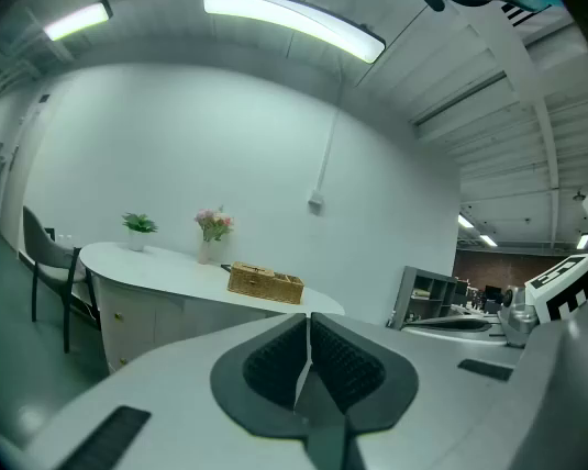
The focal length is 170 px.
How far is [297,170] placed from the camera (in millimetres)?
1182

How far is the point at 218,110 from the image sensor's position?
104.4 cm

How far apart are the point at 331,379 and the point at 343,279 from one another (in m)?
1.279

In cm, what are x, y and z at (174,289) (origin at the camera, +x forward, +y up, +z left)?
(49.0, -18.2, 40.6)

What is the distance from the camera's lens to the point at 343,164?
50.22 inches

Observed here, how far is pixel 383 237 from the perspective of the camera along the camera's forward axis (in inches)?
53.65

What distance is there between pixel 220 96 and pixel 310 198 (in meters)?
1.104

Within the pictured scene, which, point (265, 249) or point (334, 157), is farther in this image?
point (334, 157)

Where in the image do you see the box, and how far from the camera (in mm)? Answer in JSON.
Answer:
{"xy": [266, 282], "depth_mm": 675}

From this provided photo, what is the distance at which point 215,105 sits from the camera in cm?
103.9

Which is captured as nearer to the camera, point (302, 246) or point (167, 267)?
point (167, 267)

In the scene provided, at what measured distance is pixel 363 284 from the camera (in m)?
1.312

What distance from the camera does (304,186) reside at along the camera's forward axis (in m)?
1.196

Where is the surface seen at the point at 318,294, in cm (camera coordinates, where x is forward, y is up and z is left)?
(92.1, -34.7, -13.6)

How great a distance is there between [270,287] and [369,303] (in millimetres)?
1085

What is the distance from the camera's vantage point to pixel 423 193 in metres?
1.524

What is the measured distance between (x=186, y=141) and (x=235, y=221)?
696mm

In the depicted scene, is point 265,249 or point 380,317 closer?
point 265,249
